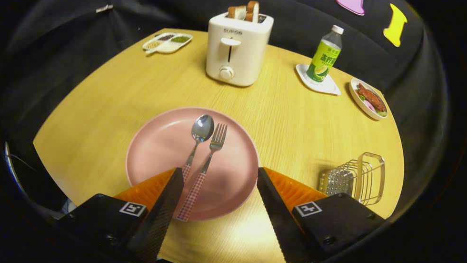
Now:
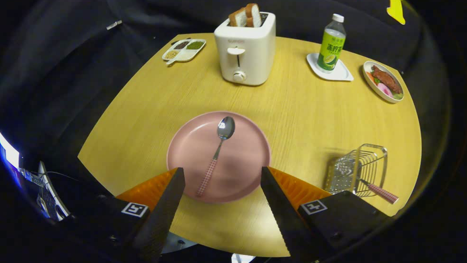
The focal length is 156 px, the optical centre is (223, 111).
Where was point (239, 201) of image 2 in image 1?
[216, 220]
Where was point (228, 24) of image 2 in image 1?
[226, 16]
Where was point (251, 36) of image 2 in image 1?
[250, 29]
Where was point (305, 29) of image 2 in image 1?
[297, 40]
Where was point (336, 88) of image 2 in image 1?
[324, 100]
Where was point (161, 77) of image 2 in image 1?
[136, 66]
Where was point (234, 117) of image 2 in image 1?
[215, 117]
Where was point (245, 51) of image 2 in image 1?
[240, 43]
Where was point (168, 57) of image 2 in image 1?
[149, 47]
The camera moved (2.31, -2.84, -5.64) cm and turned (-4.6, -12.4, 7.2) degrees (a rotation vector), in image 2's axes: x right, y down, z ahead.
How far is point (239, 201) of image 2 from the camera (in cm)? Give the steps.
Same point in image 1: (216, 220)
Lens distortion: too large to triangulate
Depth ~ 23.4 cm
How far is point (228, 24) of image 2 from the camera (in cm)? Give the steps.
Same point in image 1: (226, 16)
Lens distortion: too large to triangulate
Depth ~ 32.6 cm
